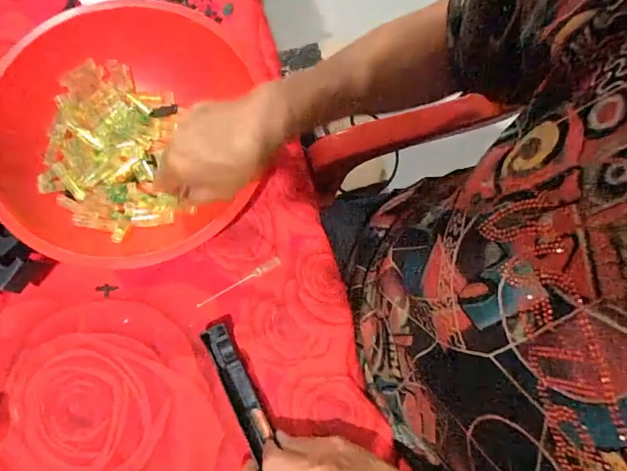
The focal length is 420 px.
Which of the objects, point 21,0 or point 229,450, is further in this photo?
point 21,0

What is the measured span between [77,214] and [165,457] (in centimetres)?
23.3

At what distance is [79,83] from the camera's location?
1.327 feet

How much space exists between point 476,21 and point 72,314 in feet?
1.359

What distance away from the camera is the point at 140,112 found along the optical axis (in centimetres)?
41.8

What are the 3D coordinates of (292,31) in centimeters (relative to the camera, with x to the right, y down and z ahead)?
(-6.5, -54.3, 116.3)

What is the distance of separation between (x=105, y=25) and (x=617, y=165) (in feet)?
1.384

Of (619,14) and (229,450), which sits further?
(229,450)

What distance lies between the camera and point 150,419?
35.5cm

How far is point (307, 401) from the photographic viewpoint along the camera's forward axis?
0.373m

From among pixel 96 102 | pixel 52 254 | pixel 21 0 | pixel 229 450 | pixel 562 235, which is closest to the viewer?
pixel 562 235

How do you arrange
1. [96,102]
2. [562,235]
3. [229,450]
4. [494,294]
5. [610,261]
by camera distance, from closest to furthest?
[610,261] → [562,235] → [494,294] → [229,450] → [96,102]

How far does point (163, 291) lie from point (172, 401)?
3.97 inches

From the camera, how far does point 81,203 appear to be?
1.255 feet

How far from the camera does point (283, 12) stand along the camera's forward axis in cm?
112.6

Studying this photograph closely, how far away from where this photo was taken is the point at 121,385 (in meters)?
0.363

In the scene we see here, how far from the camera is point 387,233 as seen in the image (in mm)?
441

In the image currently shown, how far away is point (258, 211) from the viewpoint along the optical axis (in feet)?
1.369

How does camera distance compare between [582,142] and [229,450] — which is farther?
[229,450]

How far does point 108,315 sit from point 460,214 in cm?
31.5

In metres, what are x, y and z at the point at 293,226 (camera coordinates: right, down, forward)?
(-0.023, -0.008, 0.425)

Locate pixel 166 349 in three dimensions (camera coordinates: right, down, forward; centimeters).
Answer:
(-13.7, 10.6, 37.5)

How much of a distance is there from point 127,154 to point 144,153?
0.017 meters
